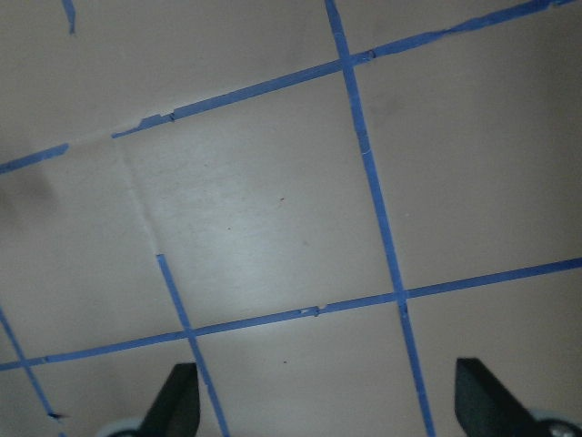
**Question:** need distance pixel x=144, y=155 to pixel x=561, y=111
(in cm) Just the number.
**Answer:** 40.1

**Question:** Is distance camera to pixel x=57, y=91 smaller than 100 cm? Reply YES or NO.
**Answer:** YES.

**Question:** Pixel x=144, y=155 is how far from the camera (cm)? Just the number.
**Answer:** 44.2

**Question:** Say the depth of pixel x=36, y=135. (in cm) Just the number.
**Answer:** 45.3

